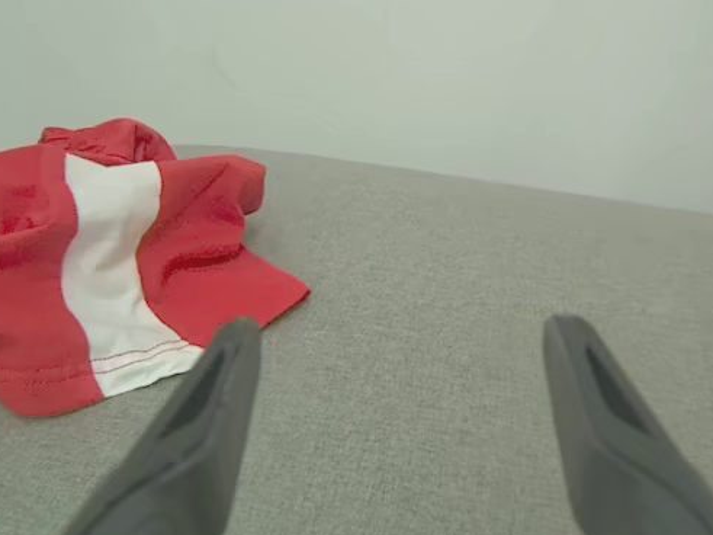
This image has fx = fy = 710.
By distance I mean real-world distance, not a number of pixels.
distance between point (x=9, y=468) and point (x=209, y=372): 8 inches
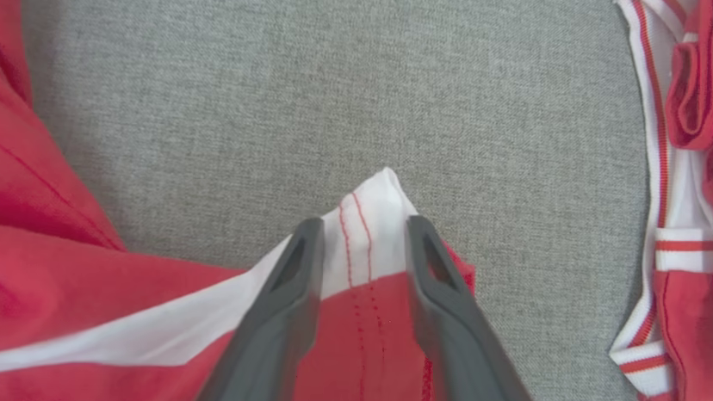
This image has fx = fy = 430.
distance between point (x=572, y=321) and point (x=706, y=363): 2 inches
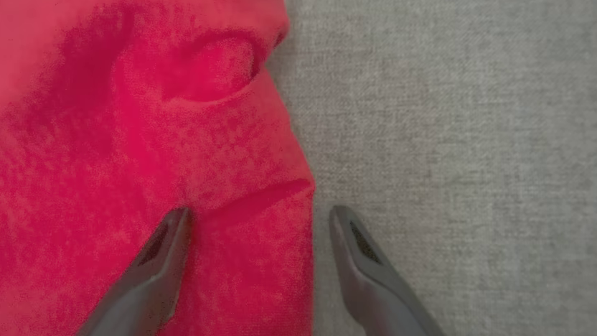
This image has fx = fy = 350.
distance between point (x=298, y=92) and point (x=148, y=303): 3 inches
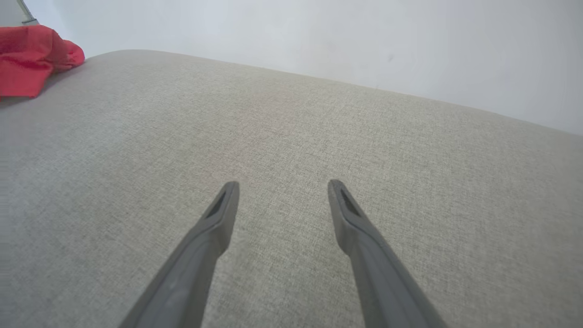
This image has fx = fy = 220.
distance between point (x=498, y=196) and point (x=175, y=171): 9 inches
